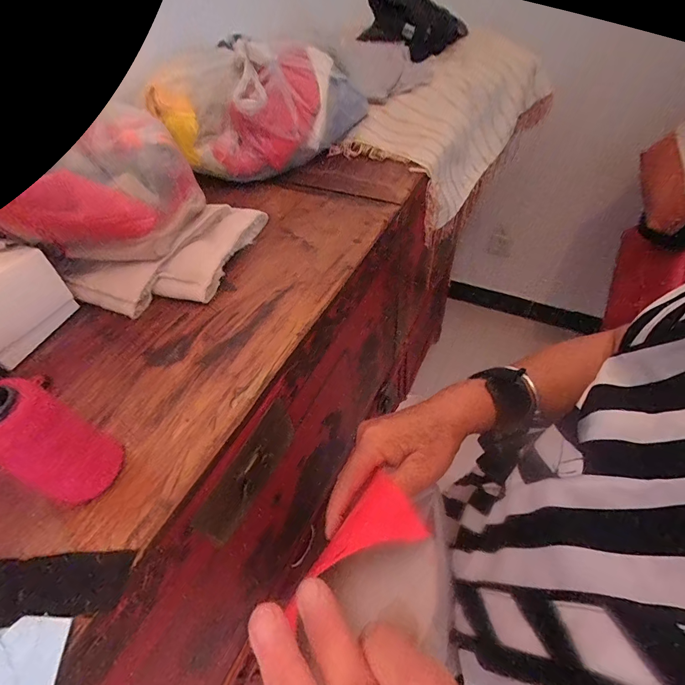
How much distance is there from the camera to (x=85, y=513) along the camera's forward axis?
26.9 centimetres

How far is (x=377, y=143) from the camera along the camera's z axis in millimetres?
663

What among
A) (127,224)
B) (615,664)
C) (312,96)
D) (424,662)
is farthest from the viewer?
(312,96)

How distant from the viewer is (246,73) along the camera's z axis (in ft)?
1.70

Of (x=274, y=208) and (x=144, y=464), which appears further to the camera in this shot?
(x=274, y=208)

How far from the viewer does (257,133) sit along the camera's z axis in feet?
1.70

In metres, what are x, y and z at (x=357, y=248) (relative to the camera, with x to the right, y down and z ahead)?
(0.019, -0.117, 0.453)

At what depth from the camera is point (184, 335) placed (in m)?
0.38

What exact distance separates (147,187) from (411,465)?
369 millimetres

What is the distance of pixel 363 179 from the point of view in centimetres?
55.0

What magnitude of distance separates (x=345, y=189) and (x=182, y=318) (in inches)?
12.03

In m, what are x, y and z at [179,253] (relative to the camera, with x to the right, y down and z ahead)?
(-0.190, -0.103, 0.424)

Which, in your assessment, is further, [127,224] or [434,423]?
[127,224]

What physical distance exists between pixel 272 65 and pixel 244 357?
0.44 meters

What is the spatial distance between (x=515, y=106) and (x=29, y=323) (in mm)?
922

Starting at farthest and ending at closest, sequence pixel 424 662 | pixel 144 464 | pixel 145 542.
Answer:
1. pixel 144 464
2. pixel 145 542
3. pixel 424 662

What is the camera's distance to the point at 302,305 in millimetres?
391

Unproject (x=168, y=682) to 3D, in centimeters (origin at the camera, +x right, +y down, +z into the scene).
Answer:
(-16.6, 32.4, 34.7)

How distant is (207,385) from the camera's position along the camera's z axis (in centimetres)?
33.6

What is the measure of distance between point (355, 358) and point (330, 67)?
45.4cm

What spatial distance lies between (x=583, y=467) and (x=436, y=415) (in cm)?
11.4

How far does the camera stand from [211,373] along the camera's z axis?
1.129 ft

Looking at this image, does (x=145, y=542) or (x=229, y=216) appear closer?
(x=145, y=542)
